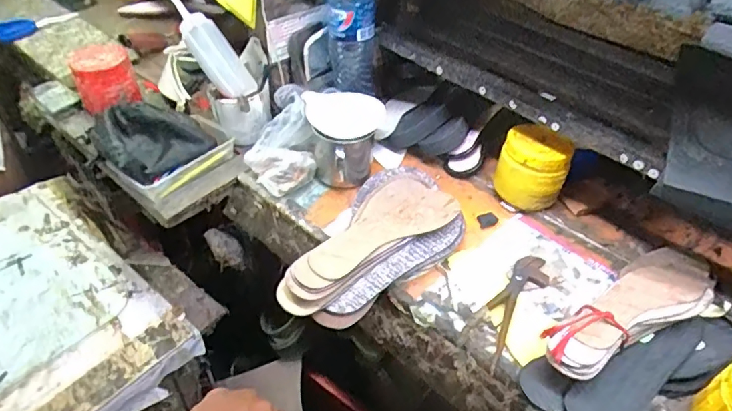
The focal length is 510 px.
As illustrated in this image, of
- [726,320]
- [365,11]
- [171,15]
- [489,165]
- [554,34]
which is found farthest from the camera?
[171,15]

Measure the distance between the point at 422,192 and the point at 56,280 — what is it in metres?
0.59

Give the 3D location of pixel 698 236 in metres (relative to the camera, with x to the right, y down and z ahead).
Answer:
(0.463, 0.043, 0.711)

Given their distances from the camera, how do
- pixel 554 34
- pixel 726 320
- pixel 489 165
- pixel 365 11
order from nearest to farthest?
pixel 726 320 → pixel 365 11 → pixel 489 165 → pixel 554 34

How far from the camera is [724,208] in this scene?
47.7 centimetres

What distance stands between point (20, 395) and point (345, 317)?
454 millimetres

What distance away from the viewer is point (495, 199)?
760 mm

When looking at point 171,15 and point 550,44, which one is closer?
point 550,44

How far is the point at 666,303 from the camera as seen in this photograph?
1.836 ft

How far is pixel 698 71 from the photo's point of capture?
2.145 feet

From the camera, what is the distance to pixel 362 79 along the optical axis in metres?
0.84

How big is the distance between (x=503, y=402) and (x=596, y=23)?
62.5 cm

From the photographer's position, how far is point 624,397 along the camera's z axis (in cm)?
49.8

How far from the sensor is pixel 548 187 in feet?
2.30

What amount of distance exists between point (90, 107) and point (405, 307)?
1.963ft

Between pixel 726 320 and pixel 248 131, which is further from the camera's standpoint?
pixel 248 131

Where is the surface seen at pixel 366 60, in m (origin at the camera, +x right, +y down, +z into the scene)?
(0.001, -0.230, 0.806)

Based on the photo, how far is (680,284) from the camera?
587 millimetres

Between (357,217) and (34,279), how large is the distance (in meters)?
0.53

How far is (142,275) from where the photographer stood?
0.82 metres

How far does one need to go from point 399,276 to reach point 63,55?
0.71 m

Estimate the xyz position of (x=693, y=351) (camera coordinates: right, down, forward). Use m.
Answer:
(0.355, 0.159, 0.553)
